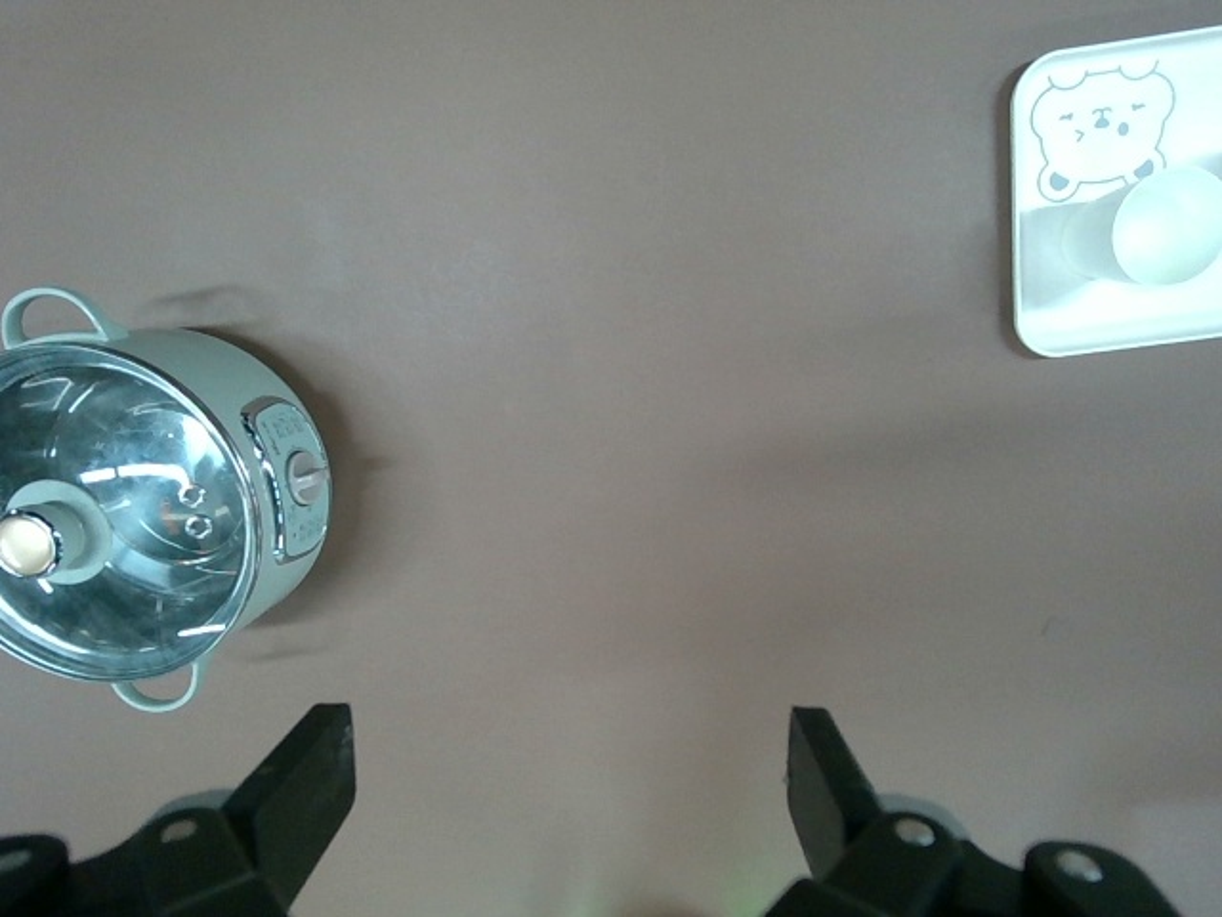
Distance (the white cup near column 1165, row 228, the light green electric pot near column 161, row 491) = 72.7 cm
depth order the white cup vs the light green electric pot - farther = the light green electric pot
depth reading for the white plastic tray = 54.8 cm
